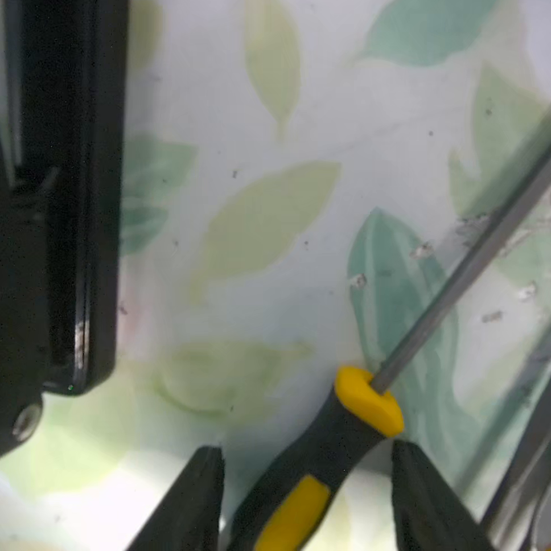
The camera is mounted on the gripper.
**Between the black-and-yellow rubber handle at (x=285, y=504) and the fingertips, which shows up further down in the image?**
the black-and-yellow rubber handle at (x=285, y=504)

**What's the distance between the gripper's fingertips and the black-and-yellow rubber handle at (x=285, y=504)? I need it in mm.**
13mm

